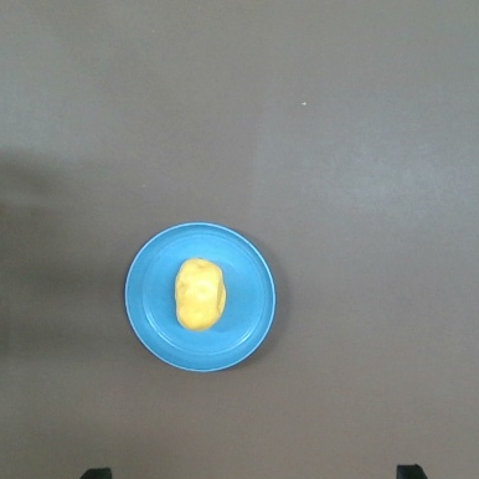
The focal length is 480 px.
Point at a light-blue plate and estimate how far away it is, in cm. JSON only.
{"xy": [216, 348], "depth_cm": 65.0}
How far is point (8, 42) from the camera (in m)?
0.606
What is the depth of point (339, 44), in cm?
59.5
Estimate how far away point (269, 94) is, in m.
0.607
